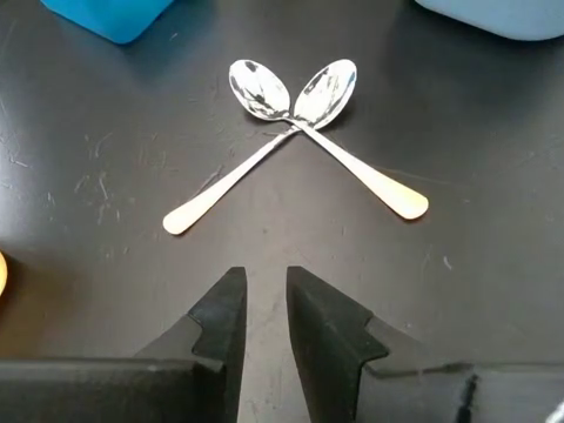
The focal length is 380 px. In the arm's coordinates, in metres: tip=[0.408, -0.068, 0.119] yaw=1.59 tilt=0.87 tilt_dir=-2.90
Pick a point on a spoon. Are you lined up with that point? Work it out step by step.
Spoon: at (257, 87)
Where the gripper would land if lowered vertically: (303, 346)
Offset right in the picture ≈ -0.015 m
Offset up in the picture ≈ 0.179 m
Picture right, in the arm's axes = (cos(yaw), sin(yaw)) = (cos(1.59), sin(1.59)) = (-0.019, 1.000)
Picture up, in the arm's axes = (-sin(yaw), cos(yaw)) = (-1.000, -0.019)
Move = offset right × picture right + offset up × picture up = -0.015 × (-0.019, 1.000) + 0.179 × (-1.000, -0.019) = (-0.179, -0.018) m
New position = tip + move = (0.408, -0.068) + (-0.179, -0.018) = (0.229, -0.086) m
Length of the move = √((-0.179)² + (-0.018)²) = 0.180 m
Lined up (within 0.02 m)? 0.180 ≥ 0.02, so no
